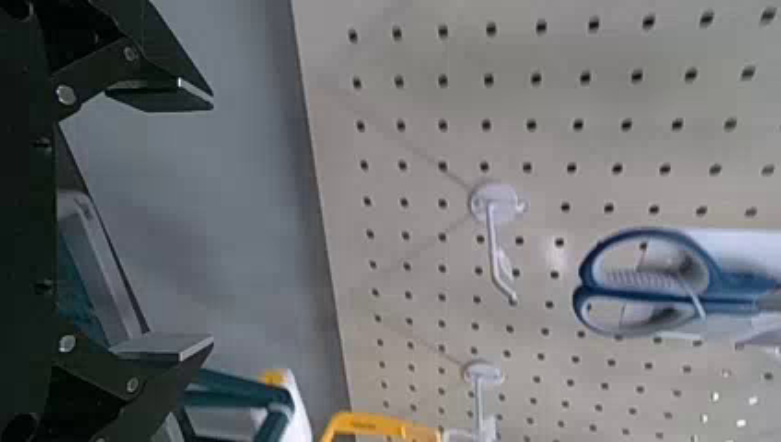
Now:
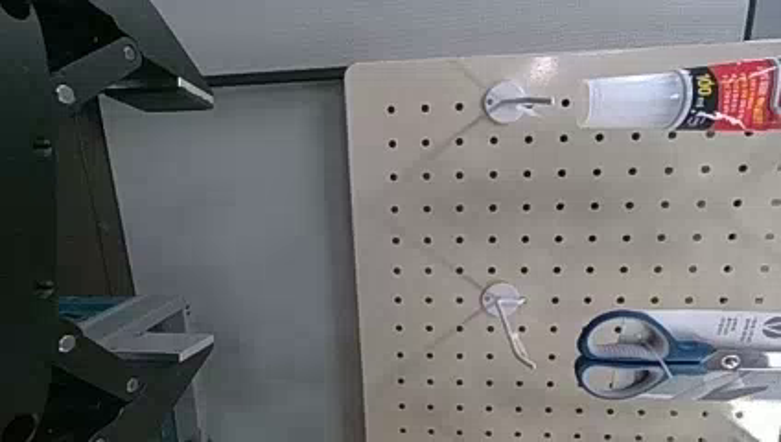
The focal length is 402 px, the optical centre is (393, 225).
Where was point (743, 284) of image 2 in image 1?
out of view
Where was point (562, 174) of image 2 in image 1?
[594, 28]
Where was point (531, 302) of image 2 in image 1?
[533, 209]
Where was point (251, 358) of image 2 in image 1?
[219, 259]
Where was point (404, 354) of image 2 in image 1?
[377, 264]
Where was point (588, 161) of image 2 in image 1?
[637, 3]
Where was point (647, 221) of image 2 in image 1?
[711, 101]
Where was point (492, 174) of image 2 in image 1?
[490, 29]
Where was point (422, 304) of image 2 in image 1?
[397, 207]
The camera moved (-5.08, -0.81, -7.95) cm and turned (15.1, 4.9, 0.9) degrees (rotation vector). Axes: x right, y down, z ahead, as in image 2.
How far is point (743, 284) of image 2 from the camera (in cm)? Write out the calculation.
Same point in image 1: out of view, so can't triangulate
Depth by eye ≈ 34.6 cm
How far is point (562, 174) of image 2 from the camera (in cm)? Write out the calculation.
Same point in image 1: (594, 28)
Lens distortion: small
With the camera's turn undone = (594, 28) rotated by (-15.1, -4.9, -0.9) degrees = (536, 149)
Shift in x = 536 - 562 = -26 px
Pixels from centre = 536 - 393 = 143 px
Depth = (focal length × move right - pixels from centre × move ahead) / shift = (402 × (-5.08) - 143 × (-7.95)) / (-26) = (-2042.16 - (-1136.85)) / (-26) = -905.31 / (-26) = 34.8 cm
